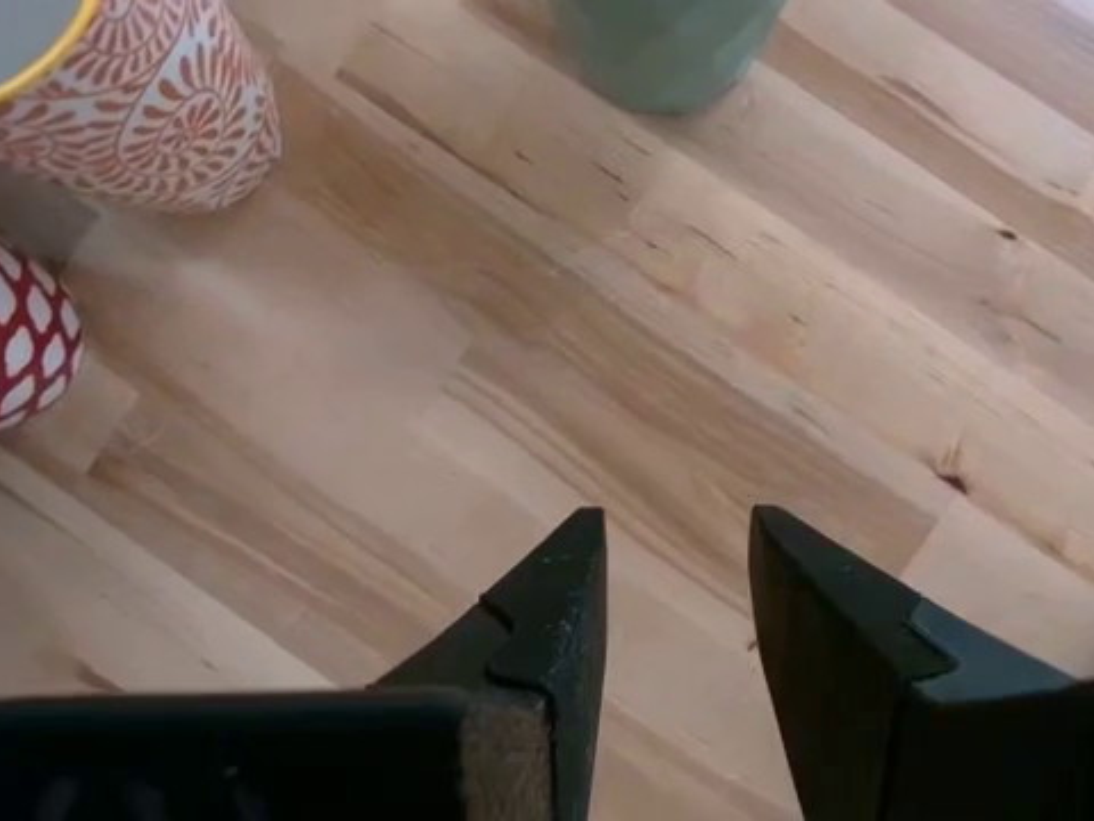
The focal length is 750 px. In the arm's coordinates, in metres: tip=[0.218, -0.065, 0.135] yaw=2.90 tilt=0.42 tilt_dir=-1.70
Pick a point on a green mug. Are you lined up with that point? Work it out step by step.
Green mug: at (664, 49)
Where the gripper would land: (670, 491)
Gap right in the image ≈ -0.002 m
Gap up in the image ≈ 0.127 m
Image right, in the arm's axes = (cos(yaw), sin(yaw)) = (cos(2.90), sin(2.90)) = (-0.971, 0.239)
Image up, in the arm's axes = (-sin(yaw), cos(yaw)) = (-0.239, -0.971)
Move = gap right · image right + gap up · image up = -0.002 · (-0.971, 0.239) + 0.127 · (-0.239, -0.971) = (-0.028, -0.124) m
New position = tip + move = (0.218, -0.065) + (-0.028, -0.124) = (0.190, -0.189) m
Length of the move = √((-0.028)² + (-0.124)²) = 0.127 m
Lined up (within 0.02 m)? 0.127 ≥ 0.02, so no
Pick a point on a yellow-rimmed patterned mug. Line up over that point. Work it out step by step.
Yellow-rimmed patterned mug: at (96, 92)
Where the gripper would land: (670, 491)
Gap right in the image ≈ -0.136 m
Gap up in the image ≈ 0.097 m
Image right, in the arm's axes = (cos(yaw), sin(yaw)) = (cos(2.90), sin(2.90)) = (-0.971, 0.239)
Image up, in the arm's axes = (-sin(yaw), cos(yaw)) = (-0.239, -0.971)
Move = gap right · image right + gap up · image up = -0.136 · (-0.971, 0.239) + 0.097 · (-0.239, -0.971) = (0.109, -0.127) m
New position = tip + move = (0.218, -0.065) + (0.109, -0.127) = (0.327, -0.192) m
Length of the move = √(0.109² + (-0.127)²) = 0.167 m
Lined up before the move (within 0.02 m)? 0.167 ≥ 0.02, so no
